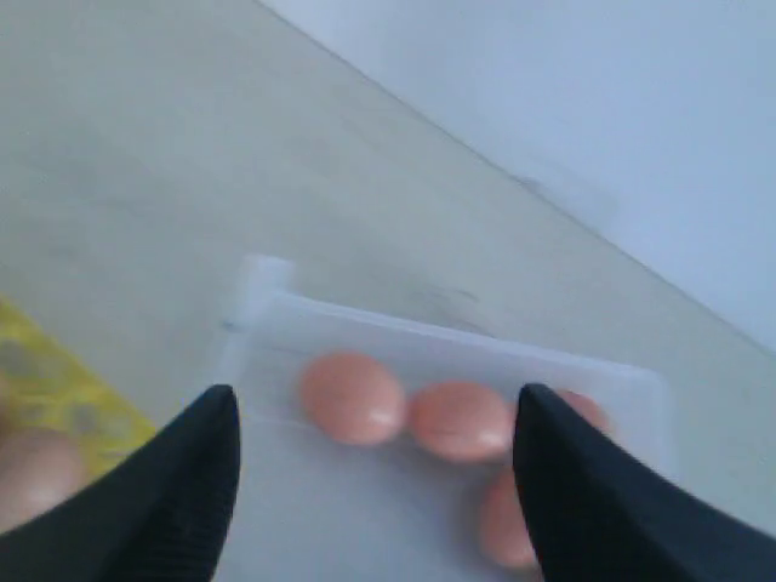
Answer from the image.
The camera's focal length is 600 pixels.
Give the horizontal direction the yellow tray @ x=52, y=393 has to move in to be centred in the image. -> right
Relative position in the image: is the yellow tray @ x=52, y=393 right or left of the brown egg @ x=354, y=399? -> left
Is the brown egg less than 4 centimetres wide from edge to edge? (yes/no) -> No.
